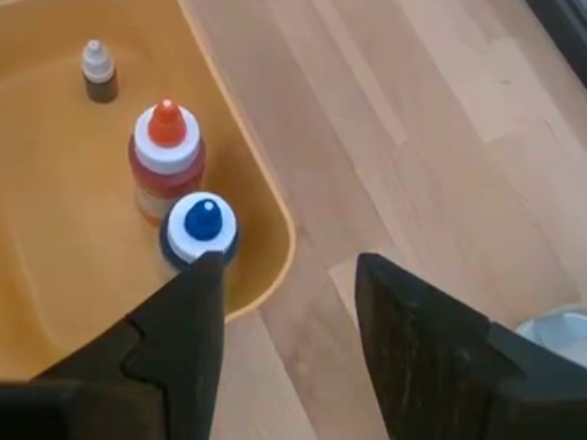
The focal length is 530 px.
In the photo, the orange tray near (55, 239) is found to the left of the gripper.
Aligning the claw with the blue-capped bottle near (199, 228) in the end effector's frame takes 1.2 in to the left and 1.1 in down.
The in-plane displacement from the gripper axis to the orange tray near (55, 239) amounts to 4.6 in to the left and 2.6 in down.
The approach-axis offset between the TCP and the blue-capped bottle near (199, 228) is 3.7 in.
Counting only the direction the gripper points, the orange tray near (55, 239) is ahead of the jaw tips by 6.7 in.
